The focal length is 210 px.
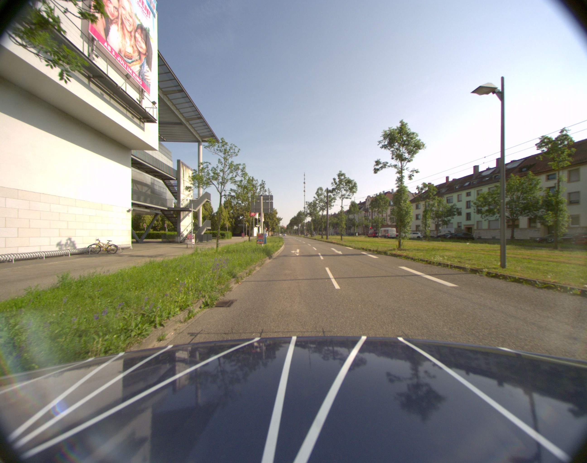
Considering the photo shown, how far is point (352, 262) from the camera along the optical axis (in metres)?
10.6

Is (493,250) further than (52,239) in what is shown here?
Yes

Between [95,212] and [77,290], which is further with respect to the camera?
[95,212]

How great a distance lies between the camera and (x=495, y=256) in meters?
10.8

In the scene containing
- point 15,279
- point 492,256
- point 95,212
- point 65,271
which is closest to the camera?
point 15,279

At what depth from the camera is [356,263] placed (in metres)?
10.2

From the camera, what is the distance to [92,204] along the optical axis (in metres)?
13.8

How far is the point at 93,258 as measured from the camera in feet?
38.3

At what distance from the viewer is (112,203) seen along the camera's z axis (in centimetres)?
1541

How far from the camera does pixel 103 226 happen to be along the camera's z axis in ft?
48.1

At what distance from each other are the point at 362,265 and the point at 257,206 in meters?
11.7

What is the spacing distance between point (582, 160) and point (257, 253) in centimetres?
4425

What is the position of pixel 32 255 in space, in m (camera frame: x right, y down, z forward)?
(-12.79, 1.06, 10.07)

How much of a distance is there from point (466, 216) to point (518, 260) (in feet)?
142

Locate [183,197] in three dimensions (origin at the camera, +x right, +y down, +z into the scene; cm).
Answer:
(-1447, -478, 2685)

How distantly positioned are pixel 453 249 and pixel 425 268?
378 inches

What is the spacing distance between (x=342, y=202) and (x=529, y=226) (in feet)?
107

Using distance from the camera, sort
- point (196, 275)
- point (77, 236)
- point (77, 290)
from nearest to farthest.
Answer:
point (77, 290) → point (196, 275) → point (77, 236)

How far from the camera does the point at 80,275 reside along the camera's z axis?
755 centimetres

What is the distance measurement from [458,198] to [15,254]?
6252 cm

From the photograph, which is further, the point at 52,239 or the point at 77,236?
the point at 77,236

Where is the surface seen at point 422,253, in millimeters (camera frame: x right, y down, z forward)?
(7499, 1174, 12105)

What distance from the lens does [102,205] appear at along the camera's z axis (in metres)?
14.6
